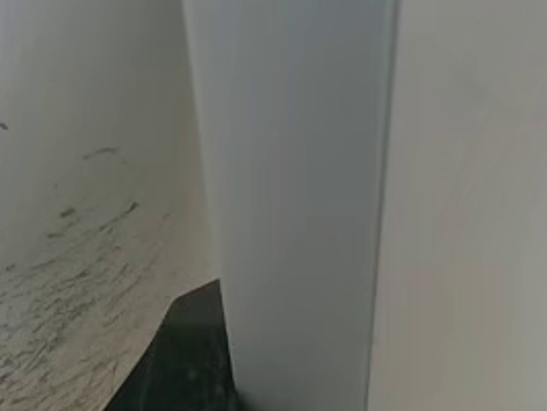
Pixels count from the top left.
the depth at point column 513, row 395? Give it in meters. 0.062 m from the camera.
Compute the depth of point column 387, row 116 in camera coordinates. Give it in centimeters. Depth: 5.0 cm.
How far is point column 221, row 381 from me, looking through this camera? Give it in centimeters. Roughly 6.8 cm.
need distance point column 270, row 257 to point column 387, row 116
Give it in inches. That's roughly 0.5 in.
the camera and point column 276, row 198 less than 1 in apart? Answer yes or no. No
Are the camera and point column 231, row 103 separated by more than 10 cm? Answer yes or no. No
